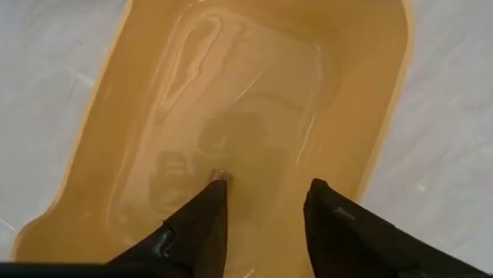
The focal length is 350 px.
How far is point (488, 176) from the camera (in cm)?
17.1
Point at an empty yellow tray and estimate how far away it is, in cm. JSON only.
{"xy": [306, 60], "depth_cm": 17.0}
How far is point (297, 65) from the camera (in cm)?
17.0
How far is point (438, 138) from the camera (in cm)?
17.2
